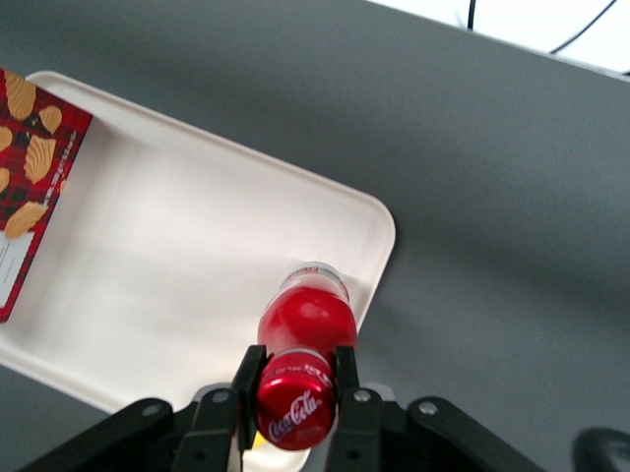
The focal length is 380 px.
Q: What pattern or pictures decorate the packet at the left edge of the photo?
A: It has a red and black checked pattern with pictures of golden, ridged snack pieces.
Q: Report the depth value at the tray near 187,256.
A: about 353 millimetres
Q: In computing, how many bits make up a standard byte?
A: Eight bits
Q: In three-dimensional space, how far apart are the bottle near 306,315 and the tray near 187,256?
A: about 216 millimetres
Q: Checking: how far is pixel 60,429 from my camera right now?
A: about 355 millimetres
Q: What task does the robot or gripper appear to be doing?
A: It seems to be picking up a bottle from a tray or placing it there.
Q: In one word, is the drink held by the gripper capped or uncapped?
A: Capped
